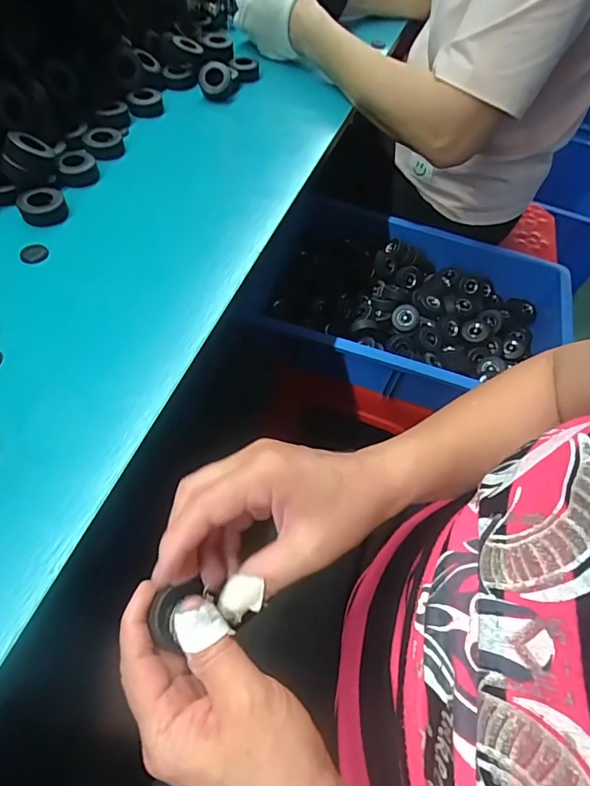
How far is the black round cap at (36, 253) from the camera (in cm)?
38.9
